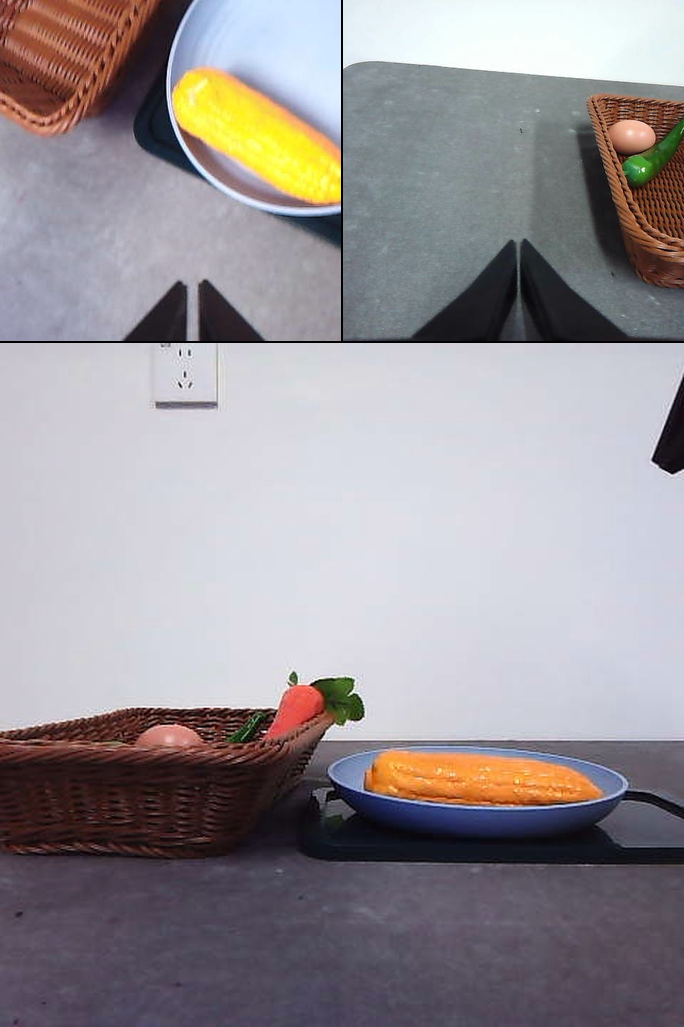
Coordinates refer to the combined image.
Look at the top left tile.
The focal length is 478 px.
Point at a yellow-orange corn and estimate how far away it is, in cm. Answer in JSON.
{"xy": [264, 134], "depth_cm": 29.1}
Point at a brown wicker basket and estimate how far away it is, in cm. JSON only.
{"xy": [43, 32], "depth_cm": 42.6}
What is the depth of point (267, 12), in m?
0.356
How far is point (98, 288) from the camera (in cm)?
35.4
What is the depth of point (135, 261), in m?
0.348
